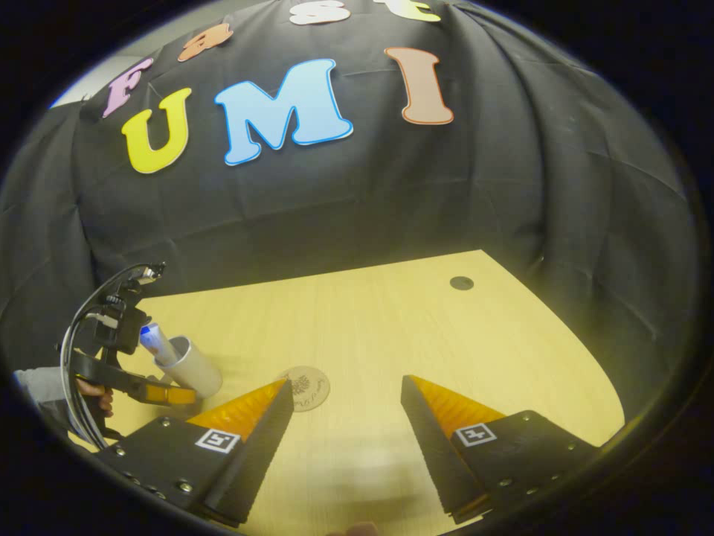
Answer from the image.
closest to cam between the point at (362, 179) and the point at (360, 371)?
the point at (360, 371)
What's the depth to the point at (307, 447) (inches)?
8 in
What's the camera depth reading for the point at (349, 304) (inches)?
19 in
Tell me which of the point at (320, 409) and the point at (374, 140) sits nearer to the lens.
the point at (320, 409)
Estimate the true distance between the point at (320, 409) and the point at (352, 450). Give it in inches.
3 in
I want to know how far the point at (352, 450) is from the camera. Give it in inches.
7 in
